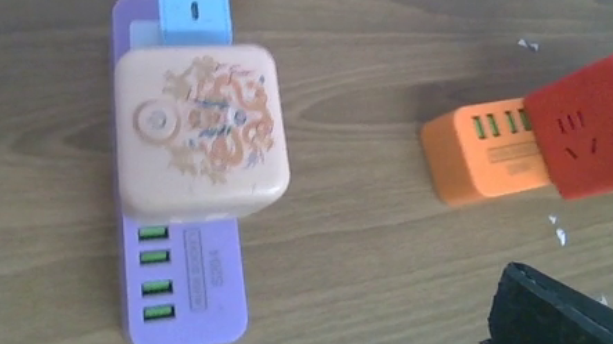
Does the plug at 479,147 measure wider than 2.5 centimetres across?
Yes.
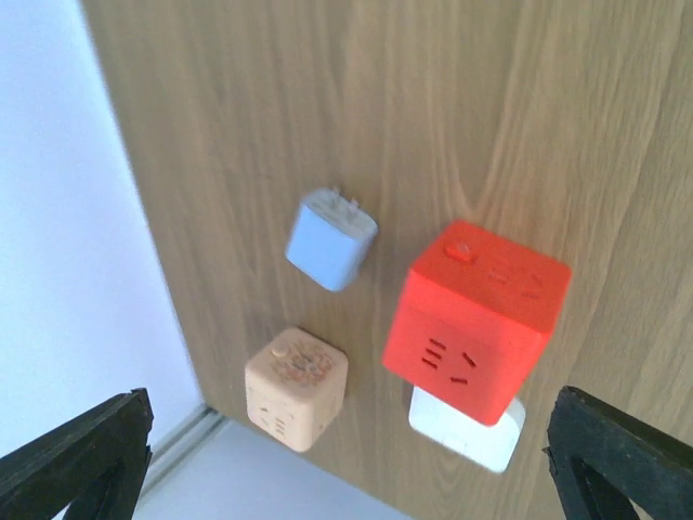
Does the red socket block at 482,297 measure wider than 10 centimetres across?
No.
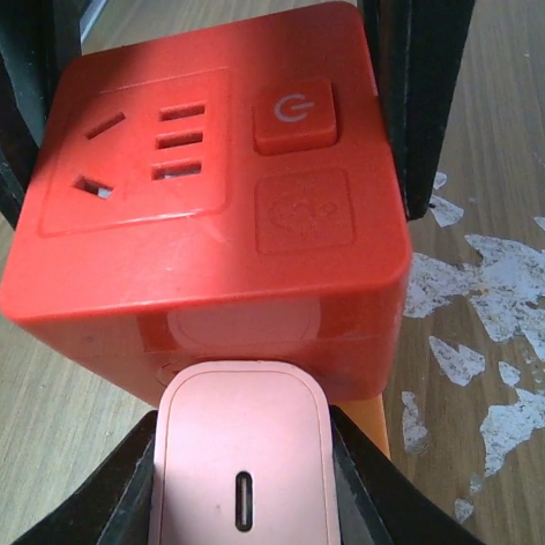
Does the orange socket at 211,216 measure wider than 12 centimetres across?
No.
